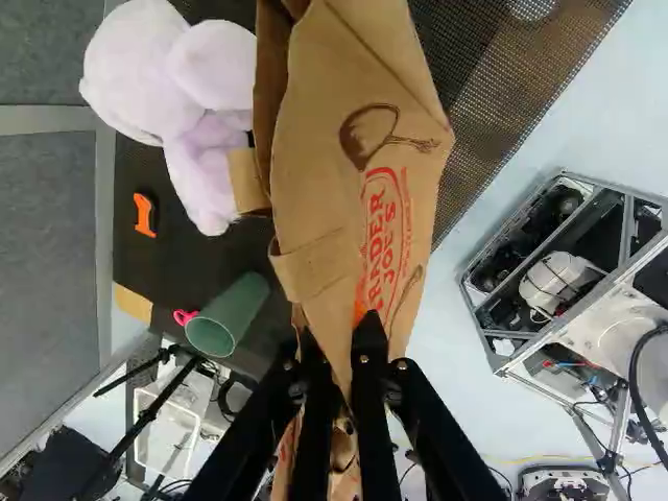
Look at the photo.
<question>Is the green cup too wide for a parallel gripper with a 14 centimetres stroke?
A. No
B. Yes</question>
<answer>A</answer>
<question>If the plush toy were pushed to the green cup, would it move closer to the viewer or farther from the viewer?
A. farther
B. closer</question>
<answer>A</answer>
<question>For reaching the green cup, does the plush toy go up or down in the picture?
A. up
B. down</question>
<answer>B</answer>
